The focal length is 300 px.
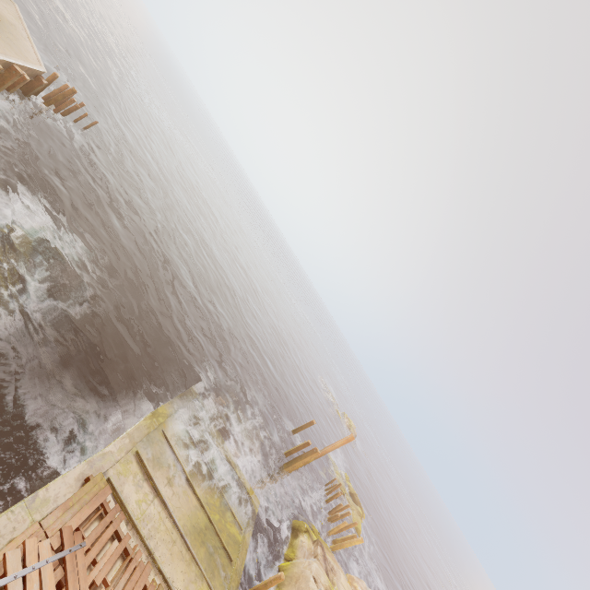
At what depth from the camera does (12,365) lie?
888 centimetres

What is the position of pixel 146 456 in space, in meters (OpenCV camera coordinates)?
(-5.23, 5.69, 10.37)

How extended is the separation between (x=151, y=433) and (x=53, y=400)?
346 centimetres

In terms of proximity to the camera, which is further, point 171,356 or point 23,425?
point 171,356

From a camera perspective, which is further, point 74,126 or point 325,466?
point 325,466

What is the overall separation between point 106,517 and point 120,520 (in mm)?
509

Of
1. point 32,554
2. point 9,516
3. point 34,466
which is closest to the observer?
point 32,554

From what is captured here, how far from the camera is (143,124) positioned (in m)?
41.7

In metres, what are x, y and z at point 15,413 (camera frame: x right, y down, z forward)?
(-7.71, 3.26, 8.12)

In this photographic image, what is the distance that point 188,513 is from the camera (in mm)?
10711

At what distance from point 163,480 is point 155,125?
181 ft

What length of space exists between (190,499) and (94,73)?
44285mm

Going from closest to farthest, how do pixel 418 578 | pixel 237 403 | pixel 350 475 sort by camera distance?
pixel 237 403 < pixel 350 475 < pixel 418 578

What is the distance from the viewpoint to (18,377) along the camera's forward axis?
8.88 meters

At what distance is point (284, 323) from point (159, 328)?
41713 mm

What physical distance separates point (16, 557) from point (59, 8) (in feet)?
166

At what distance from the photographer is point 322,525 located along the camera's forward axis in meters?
22.2

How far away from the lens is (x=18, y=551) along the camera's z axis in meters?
5.55

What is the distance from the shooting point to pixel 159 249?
23453 millimetres

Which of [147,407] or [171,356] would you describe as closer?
[147,407]

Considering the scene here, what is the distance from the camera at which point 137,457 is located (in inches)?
394

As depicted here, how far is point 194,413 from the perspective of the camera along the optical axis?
14617 millimetres

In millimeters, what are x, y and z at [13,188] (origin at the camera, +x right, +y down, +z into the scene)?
(-12389, -4684, 12977)
